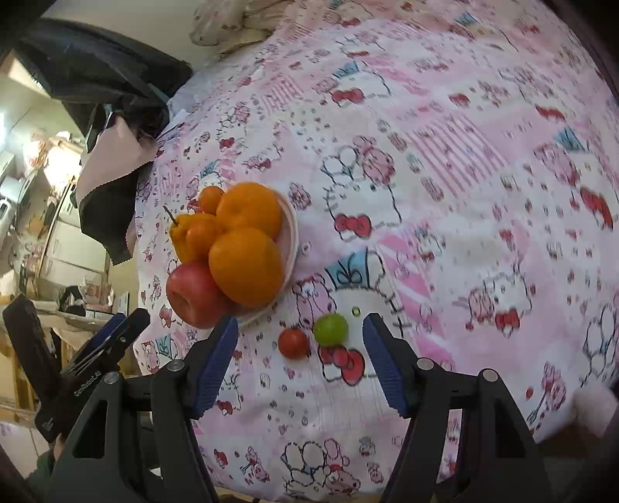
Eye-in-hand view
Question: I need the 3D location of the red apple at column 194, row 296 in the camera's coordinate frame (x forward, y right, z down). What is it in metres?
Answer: (0.229, -0.110, 0.041)

